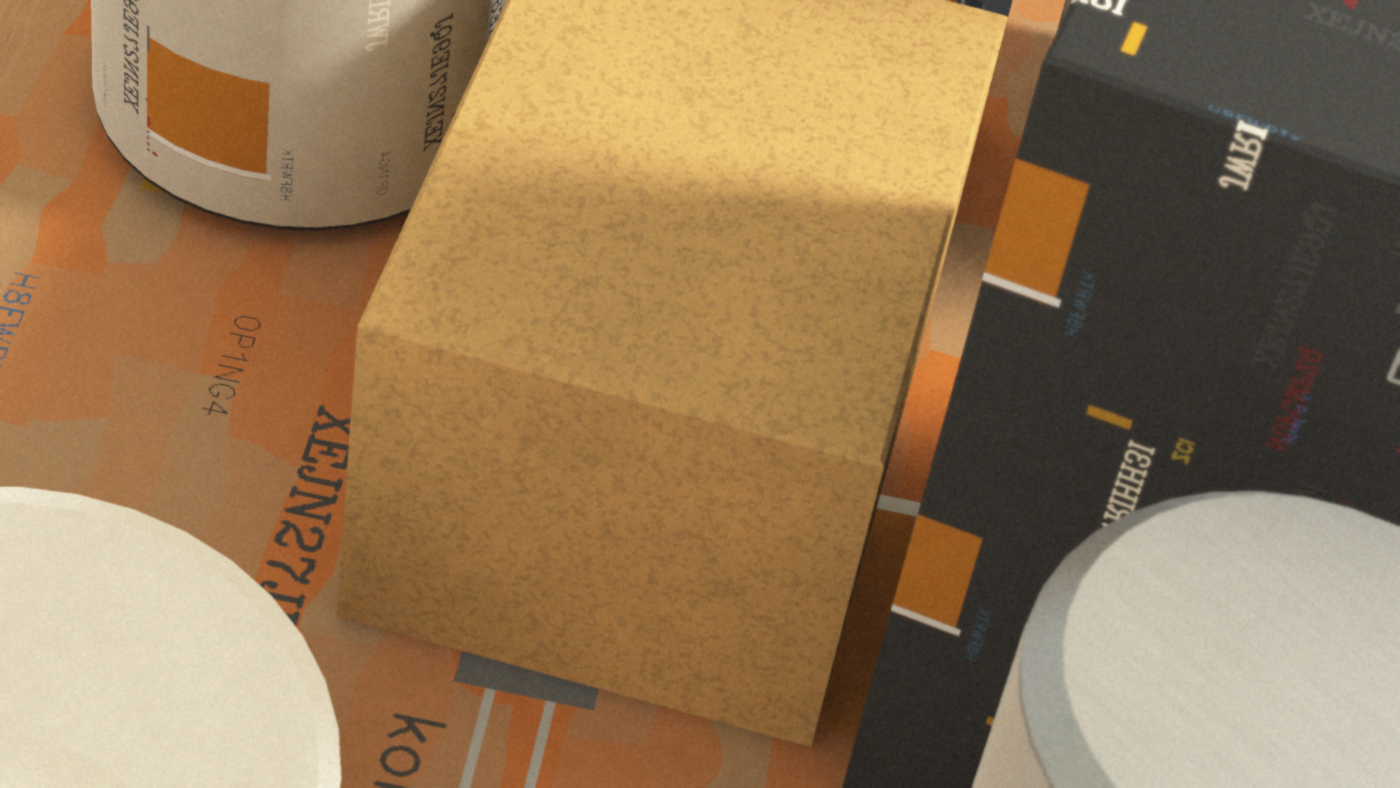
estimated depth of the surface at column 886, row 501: 20.8 in
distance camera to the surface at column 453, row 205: 18.4 in
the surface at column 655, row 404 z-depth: 17.6 in
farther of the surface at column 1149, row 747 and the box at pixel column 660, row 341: The box at pixel column 660, row 341
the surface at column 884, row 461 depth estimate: 17.5 in
